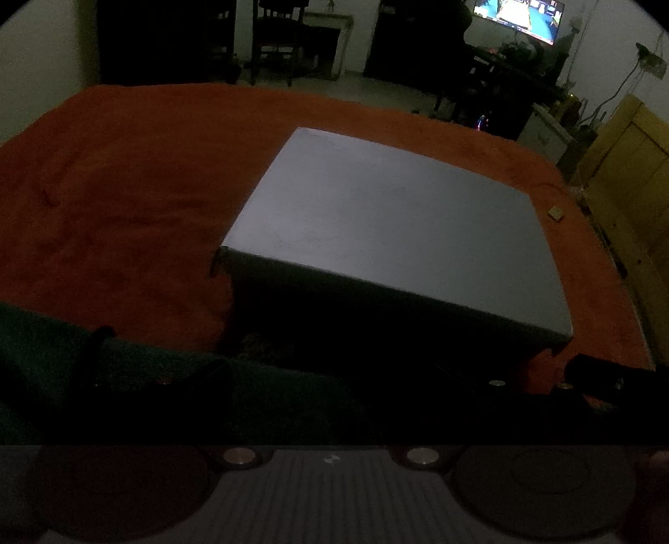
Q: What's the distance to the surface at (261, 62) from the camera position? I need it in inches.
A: 90.1 in from the camera.
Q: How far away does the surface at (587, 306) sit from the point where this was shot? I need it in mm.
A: It's 487 mm away.
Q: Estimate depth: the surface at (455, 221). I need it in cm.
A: Depth: 27.4 cm.
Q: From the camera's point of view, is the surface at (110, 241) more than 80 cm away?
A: no
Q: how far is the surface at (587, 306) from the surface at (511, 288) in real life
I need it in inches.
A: Just about 17.4 in.
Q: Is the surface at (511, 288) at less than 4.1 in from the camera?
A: no
